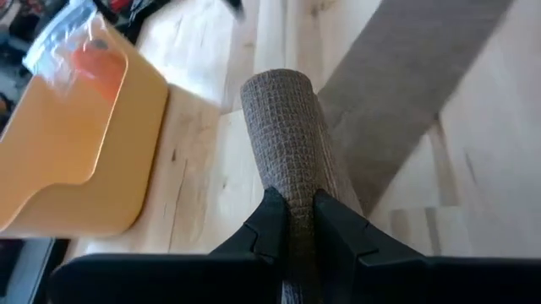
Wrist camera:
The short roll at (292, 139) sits 10.3 cm from the camera.
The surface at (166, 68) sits 44.8 cm from the camera.
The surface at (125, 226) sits 32.7 cm from the camera.
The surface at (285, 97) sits 10.8 cm from the camera.
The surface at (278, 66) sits 30.6 cm from the camera.
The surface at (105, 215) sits 29.8 cm from the camera.
